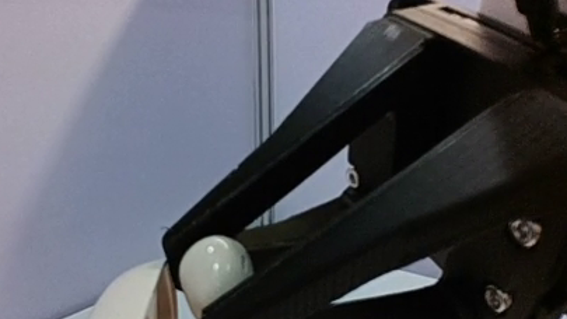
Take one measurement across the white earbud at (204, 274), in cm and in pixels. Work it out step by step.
True size ≈ 1.5 cm
Edge pixels: (184, 291), (240, 245)
Size in the image = √((240 - 184)² + (291 - 245)²) = 72 px
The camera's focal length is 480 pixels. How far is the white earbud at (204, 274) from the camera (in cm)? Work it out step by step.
Depth = focal length · true size / size in the image = 480 · 1.5 / 72 = 10.0 cm
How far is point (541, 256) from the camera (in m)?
0.081
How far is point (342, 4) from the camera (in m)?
0.854
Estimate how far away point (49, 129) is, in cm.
64.7
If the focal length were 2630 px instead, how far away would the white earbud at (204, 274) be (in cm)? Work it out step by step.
Depth = focal length · true size / size in the image = 2630 · 1.5 / 72 = 54.8 cm
